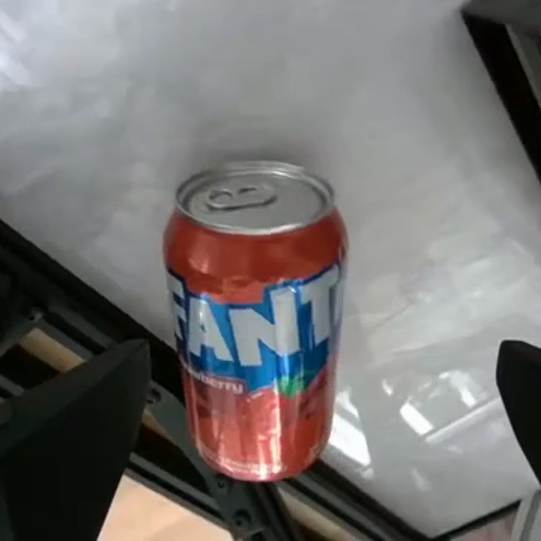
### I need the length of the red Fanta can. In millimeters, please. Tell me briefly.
116 millimeters, roughly.

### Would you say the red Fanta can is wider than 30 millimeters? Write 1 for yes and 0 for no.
1

